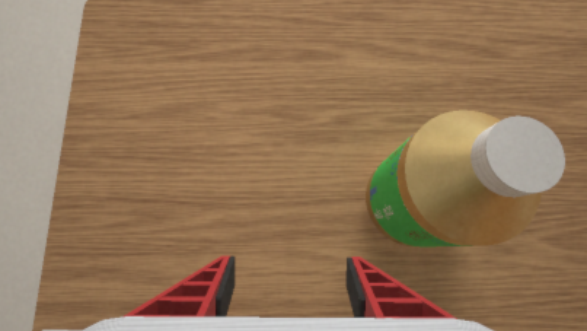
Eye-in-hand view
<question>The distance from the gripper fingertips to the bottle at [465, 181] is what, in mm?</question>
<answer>91</answer>
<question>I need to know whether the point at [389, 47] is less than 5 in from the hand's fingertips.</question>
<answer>no</answer>
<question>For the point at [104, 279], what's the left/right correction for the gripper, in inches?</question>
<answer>left 5.0</answer>
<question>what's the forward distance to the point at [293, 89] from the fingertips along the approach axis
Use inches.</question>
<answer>7.9</answer>
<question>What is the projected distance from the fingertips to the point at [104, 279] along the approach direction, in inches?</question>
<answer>5.5</answer>
